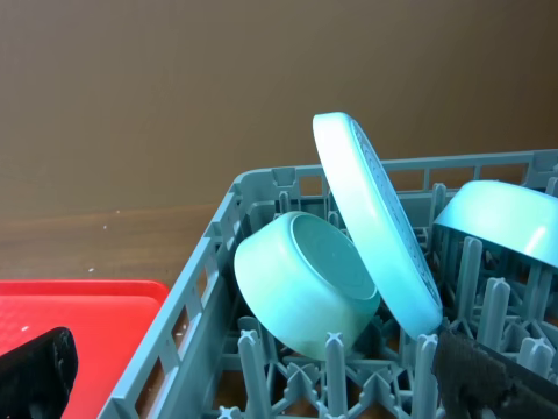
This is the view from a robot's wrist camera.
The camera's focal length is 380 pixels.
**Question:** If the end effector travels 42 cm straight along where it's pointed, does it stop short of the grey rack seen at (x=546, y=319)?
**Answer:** no

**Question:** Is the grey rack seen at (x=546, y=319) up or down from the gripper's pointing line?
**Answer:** down

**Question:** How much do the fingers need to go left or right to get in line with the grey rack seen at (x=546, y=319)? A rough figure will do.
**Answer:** 24 cm right

